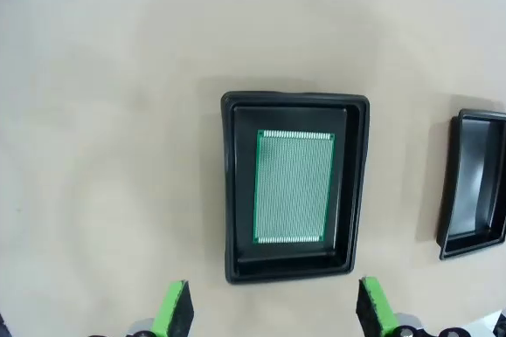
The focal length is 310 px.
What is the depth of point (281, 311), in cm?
37.3
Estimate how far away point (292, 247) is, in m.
0.346
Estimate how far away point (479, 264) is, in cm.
42.0
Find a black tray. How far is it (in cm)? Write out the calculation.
Position in the image: (250, 113)
Endpoints: (225, 187), (361, 187)
Size in the image = 361 - 225 = 136 px
Real size ~ 13.4 cm
Distance from the camera = focal length * real size / size in the image = 310 * 13.4 / 136 = 30.5 cm
